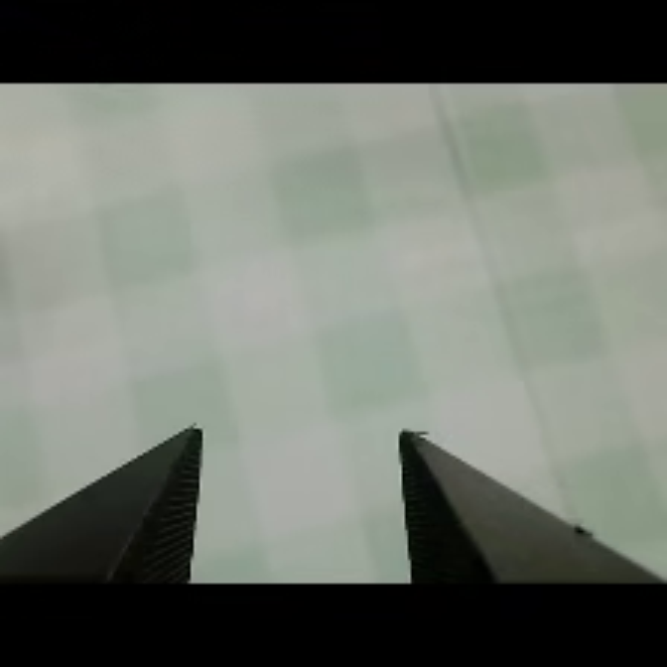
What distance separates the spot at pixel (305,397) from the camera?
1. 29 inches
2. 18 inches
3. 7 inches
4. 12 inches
4.

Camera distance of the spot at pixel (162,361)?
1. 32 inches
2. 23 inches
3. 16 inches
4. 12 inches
4.

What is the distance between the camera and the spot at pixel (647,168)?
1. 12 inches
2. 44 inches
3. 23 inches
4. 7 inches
1.

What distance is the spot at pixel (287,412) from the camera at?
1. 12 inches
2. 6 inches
1.

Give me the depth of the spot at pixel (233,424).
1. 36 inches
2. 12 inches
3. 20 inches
2.

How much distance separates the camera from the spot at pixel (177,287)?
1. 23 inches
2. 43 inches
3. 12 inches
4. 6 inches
3.

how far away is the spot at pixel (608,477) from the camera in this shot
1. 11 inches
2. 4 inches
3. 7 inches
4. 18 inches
1.

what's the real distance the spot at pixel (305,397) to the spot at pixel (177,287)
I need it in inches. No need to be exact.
3 inches

